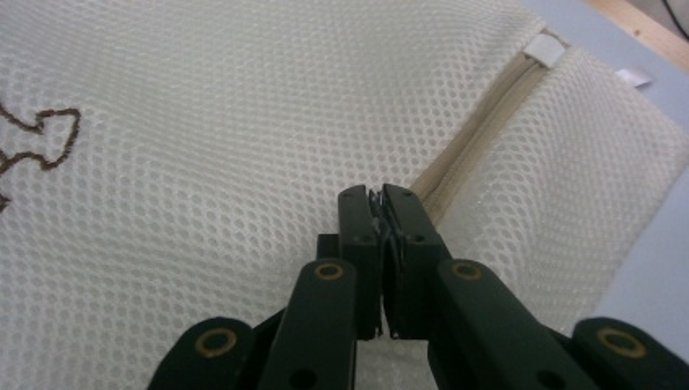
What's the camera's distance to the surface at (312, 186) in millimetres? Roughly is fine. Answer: 105 mm
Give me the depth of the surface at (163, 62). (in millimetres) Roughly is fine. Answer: 134 mm
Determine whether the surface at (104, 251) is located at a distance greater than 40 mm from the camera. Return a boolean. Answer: true
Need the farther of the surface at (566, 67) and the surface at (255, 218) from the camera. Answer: the surface at (566, 67)
